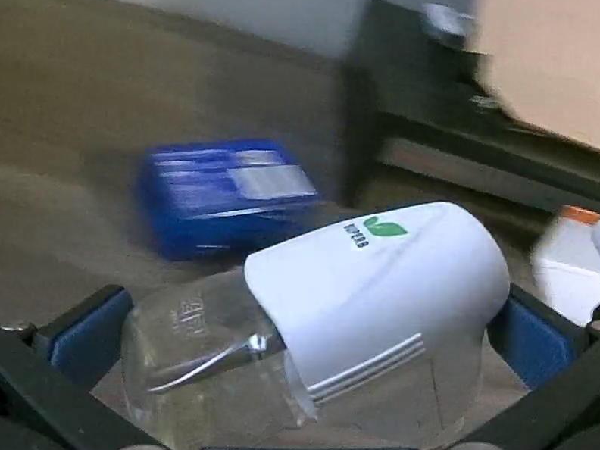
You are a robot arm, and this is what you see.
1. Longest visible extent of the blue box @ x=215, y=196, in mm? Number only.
95
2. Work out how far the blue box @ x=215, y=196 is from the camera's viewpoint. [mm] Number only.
287
